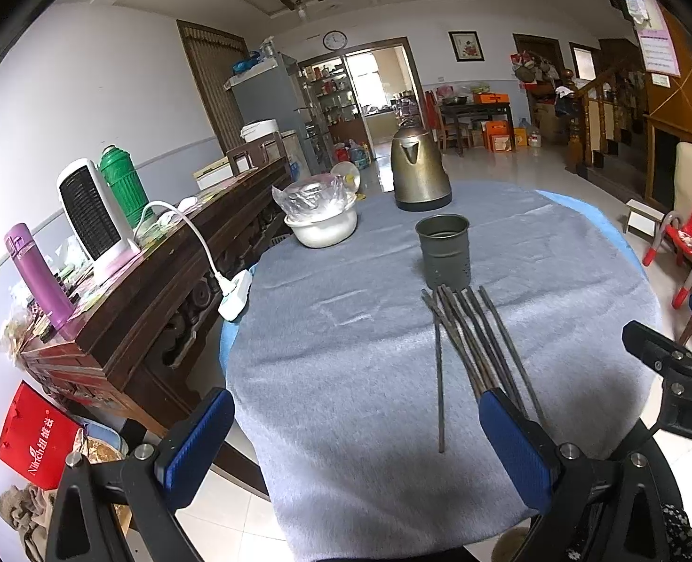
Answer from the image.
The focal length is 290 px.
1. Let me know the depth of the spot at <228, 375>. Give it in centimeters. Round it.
40 cm
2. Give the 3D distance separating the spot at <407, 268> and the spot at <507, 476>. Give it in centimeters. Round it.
38 cm
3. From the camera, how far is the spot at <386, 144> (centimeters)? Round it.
468 cm
